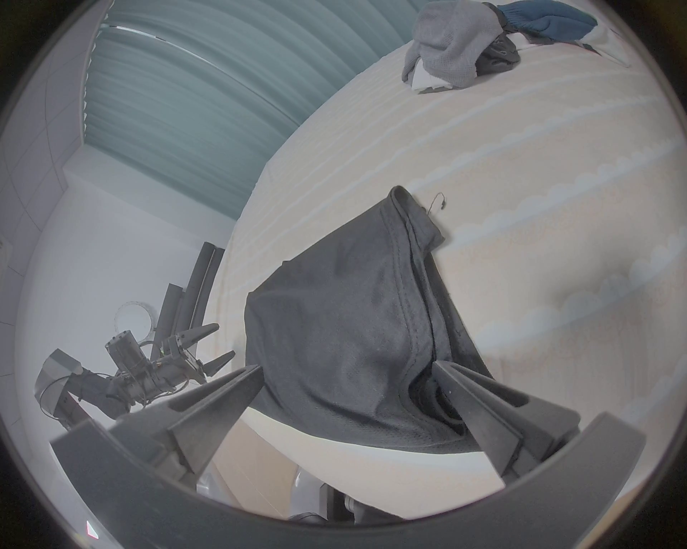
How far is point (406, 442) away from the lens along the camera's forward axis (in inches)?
3.31

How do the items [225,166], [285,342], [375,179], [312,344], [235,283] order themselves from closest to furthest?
[312,344]
[285,342]
[375,179]
[235,283]
[225,166]

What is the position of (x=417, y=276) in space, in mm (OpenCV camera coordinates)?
(52, 1, 127)

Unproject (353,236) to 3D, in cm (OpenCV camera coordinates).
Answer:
(1.0, -3.8, 18.1)

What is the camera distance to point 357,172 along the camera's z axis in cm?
26.1

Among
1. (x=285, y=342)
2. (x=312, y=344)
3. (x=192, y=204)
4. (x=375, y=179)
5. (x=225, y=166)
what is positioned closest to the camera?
(x=312, y=344)

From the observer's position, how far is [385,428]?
0.314 ft

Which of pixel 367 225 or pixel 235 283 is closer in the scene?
pixel 367 225

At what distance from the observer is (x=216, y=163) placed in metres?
1.470

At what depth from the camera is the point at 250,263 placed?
1.530 ft

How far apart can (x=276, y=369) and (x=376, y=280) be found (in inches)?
6.00

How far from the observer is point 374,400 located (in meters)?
0.109

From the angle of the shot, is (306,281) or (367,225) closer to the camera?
(367,225)

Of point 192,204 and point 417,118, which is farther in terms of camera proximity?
point 192,204

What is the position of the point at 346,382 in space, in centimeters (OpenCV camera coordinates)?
(0.2, 8.2, 12.9)

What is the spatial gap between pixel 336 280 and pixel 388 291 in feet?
0.184

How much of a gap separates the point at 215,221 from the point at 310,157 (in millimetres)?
2282

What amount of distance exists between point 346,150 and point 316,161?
12.1cm

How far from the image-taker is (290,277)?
0.228m

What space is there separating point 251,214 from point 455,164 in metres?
0.797

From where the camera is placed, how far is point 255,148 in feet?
4.488

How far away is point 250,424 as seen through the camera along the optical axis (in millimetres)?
237

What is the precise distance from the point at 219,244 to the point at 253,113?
1.602m
